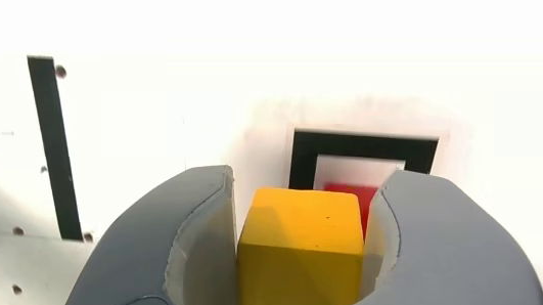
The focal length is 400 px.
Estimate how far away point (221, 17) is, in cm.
25.2
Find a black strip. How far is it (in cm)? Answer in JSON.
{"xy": [42, 67], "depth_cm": 28.0}
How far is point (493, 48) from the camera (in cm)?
24.1
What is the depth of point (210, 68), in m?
0.27
